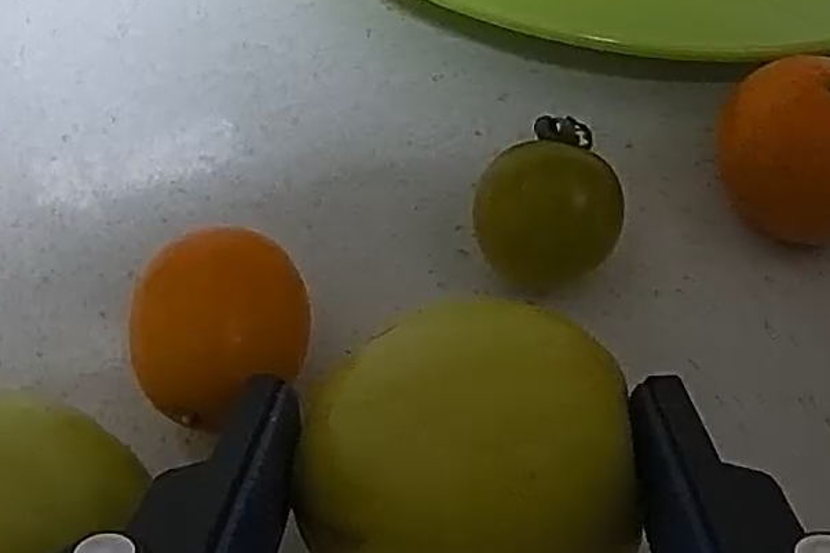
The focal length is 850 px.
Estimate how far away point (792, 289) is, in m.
0.169
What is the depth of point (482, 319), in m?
0.112
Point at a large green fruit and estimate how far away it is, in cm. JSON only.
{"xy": [468, 491], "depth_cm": 9.6}
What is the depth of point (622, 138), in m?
0.195
